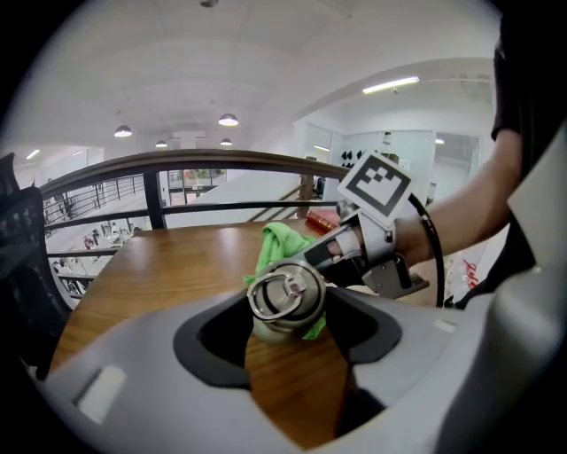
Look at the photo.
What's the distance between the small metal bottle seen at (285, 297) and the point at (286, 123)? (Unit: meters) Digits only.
3.819

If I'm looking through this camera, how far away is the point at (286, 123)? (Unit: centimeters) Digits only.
287.2

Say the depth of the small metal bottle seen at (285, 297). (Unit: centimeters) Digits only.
9.6

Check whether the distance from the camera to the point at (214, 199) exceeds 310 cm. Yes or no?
No

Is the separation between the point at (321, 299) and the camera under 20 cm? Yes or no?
Yes

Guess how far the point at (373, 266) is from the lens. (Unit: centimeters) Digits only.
11.6

